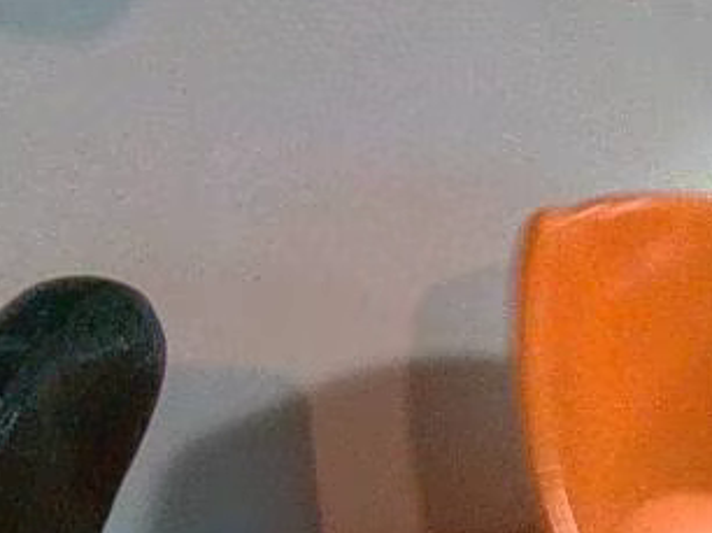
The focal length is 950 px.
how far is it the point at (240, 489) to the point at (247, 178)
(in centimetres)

8.5 centimetres

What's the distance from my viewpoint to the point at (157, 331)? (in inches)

4.0 inches

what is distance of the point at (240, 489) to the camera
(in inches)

6.6 inches

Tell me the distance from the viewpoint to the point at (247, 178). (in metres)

0.227 metres

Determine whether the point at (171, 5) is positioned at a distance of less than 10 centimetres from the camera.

no

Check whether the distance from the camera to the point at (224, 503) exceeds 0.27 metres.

no

